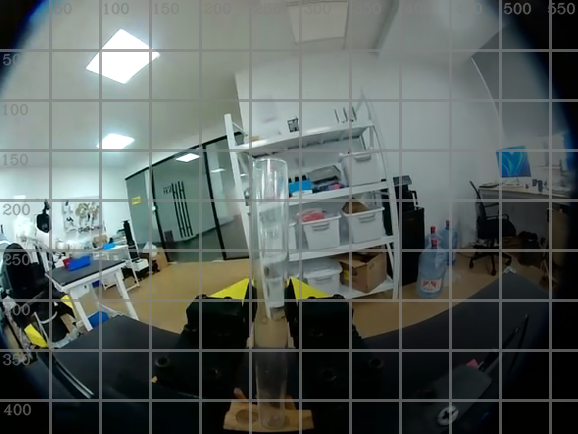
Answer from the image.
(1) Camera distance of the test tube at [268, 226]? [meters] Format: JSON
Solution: {"result_m": 0.10}
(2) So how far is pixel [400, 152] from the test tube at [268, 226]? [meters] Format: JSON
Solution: {"result_m": 2.03}
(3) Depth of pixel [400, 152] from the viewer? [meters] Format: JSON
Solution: {"result_m": 1.58}
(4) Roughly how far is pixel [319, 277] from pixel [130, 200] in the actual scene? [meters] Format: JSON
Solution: {"result_m": 4.85}
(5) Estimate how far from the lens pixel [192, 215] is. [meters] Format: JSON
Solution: {"result_m": 3.53}
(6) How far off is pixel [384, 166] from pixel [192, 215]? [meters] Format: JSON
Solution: {"result_m": 3.41}
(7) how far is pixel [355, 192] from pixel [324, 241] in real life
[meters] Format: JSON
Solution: {"result_m": 0.42}
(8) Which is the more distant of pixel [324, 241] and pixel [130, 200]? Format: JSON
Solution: {"result": "pixel [130, 200]"}
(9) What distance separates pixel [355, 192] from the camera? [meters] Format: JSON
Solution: {"result_m": 1.28}
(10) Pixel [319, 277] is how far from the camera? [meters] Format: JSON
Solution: {"result_m": 1.38}
